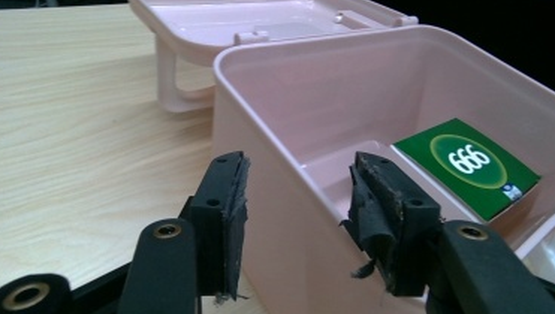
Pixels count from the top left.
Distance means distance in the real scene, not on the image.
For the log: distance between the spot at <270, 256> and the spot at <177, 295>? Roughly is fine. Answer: 13 cm
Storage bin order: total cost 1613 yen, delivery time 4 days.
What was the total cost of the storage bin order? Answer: 1613 yen
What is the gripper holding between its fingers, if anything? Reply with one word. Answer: Nothing
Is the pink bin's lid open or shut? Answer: The lid is open, flipped back away from the bin.
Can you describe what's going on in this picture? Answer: A black two-fingered gripper is positioned over the near wall of a pale pink plastic bin on a light wood-grain surface. Inside the bin is a green box with white digits on it. The background at the top right is dark.
